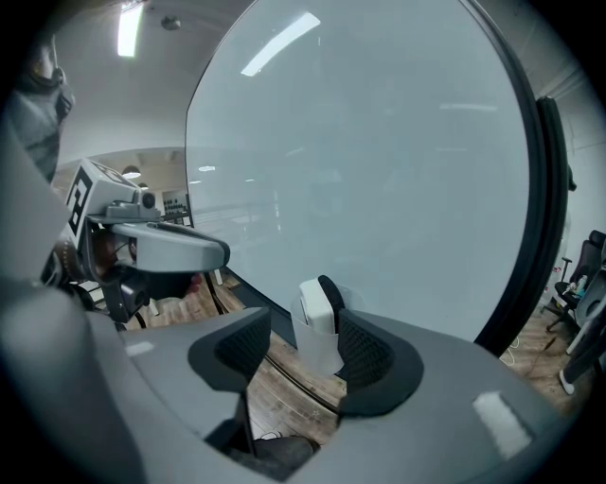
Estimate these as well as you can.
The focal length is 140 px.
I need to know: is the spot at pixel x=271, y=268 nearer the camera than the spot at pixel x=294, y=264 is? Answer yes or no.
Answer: no
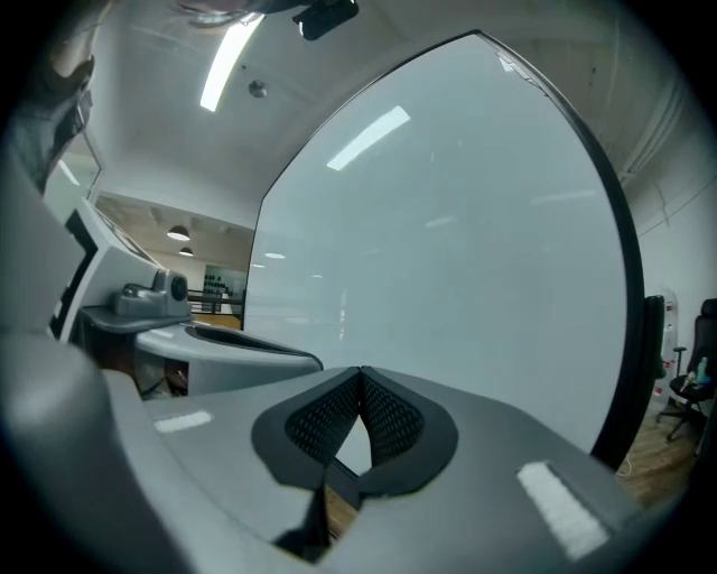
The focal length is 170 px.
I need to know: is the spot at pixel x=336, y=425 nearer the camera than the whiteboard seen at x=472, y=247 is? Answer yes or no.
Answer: yes
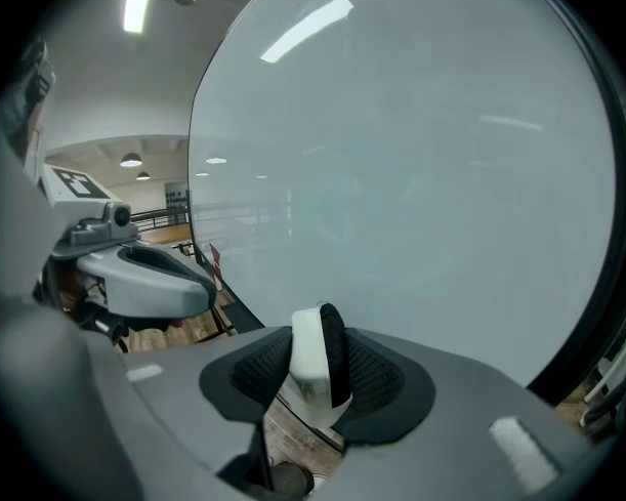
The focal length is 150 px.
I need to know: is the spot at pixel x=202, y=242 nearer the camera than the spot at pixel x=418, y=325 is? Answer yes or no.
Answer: no
